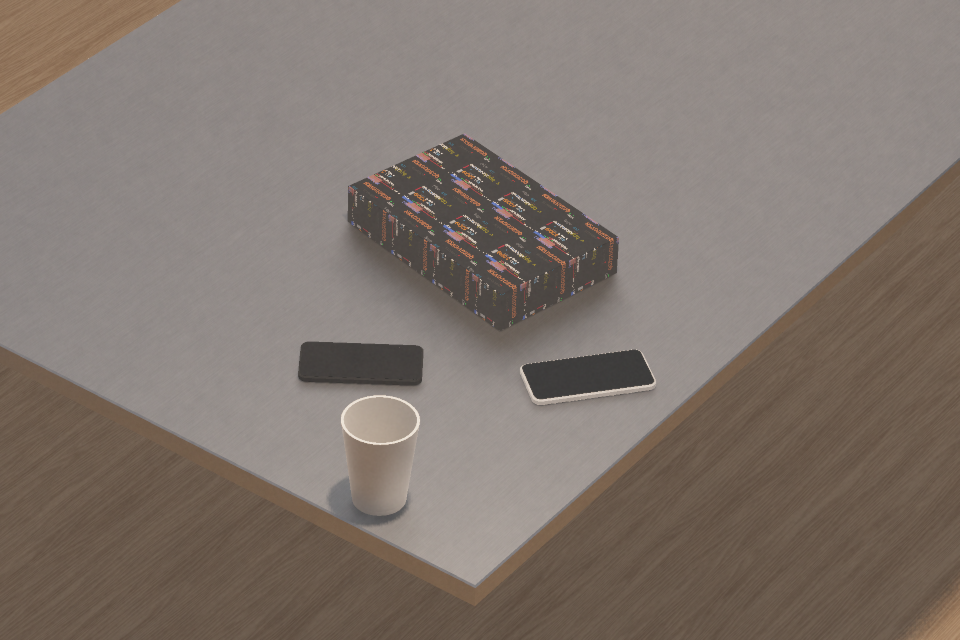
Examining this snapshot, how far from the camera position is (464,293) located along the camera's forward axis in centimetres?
403.1

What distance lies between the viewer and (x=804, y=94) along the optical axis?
4.44 m

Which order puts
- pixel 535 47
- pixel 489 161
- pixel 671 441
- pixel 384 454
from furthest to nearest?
1. pixel 671 441
2. pixel 535 47
3. pixel 489 161
4. pixel 384 454

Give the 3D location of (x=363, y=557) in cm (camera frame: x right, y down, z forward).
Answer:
(-17.0, 34.7, 493.6)

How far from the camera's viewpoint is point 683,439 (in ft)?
16.99

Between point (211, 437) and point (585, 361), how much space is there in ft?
1.48

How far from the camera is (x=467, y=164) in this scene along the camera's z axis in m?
4.18

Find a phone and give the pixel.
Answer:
(361, 363)

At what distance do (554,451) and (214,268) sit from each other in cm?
52.6

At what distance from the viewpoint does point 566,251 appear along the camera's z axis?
4.04 meters

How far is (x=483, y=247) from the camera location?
4.04 metres

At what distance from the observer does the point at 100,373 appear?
154.17 inches

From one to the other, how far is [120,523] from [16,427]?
28.2 centimetres

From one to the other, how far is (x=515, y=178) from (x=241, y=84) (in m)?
0.45

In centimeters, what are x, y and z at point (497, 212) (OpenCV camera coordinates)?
(2.1, -13.1, 410.4)

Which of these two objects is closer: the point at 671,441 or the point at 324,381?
the point at 324,381

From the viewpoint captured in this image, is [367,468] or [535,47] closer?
[367,468]

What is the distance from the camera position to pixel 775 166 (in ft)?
14.11

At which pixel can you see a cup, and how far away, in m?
[379, 452], 3.659 m
